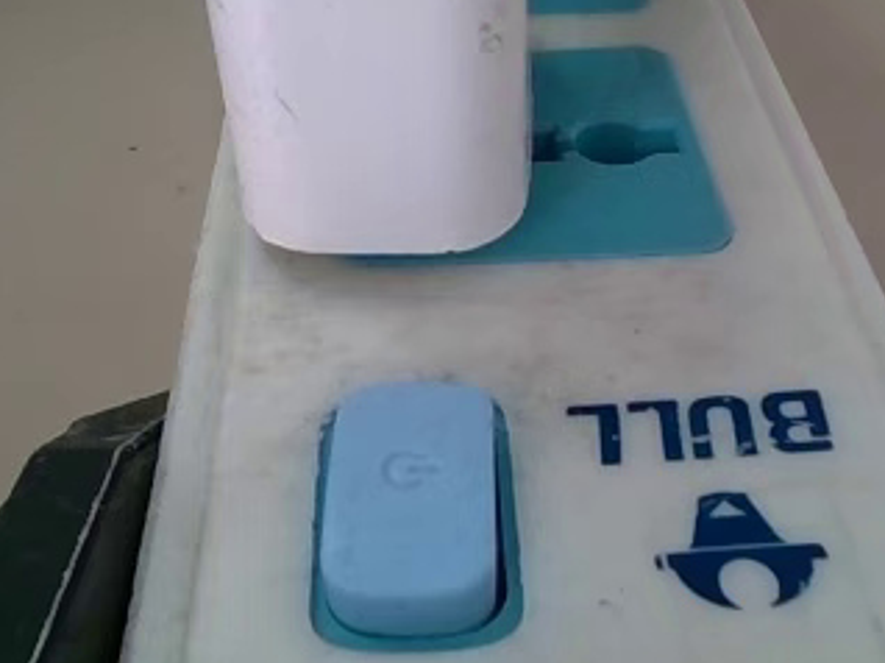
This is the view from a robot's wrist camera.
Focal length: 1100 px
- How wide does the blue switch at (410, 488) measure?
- ~11 mm
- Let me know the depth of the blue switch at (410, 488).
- ~69 mm
